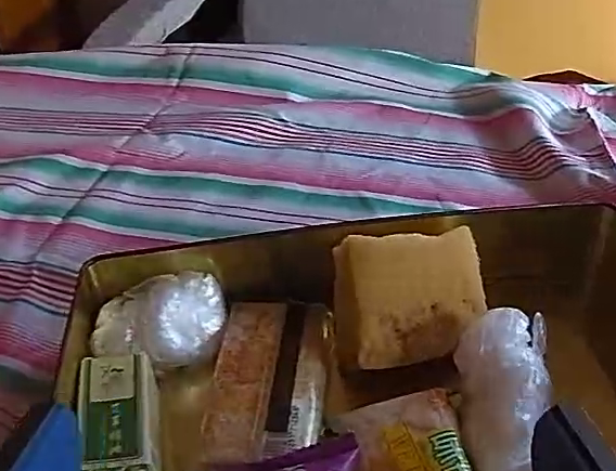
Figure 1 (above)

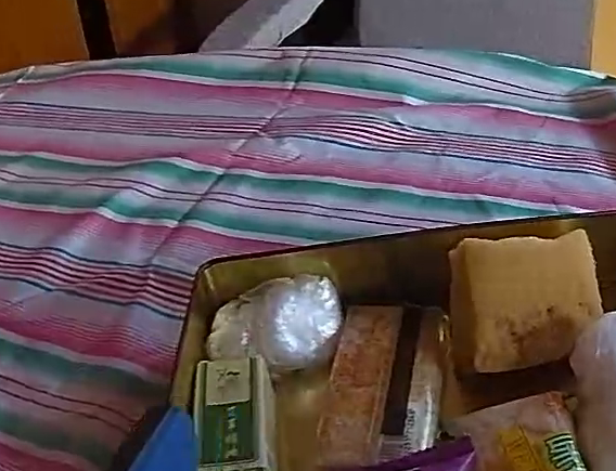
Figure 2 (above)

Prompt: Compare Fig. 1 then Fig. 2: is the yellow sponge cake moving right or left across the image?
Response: Right.

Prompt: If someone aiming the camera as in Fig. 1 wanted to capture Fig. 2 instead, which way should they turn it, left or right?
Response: Left.

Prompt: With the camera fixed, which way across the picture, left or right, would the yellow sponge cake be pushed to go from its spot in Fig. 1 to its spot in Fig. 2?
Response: Right.

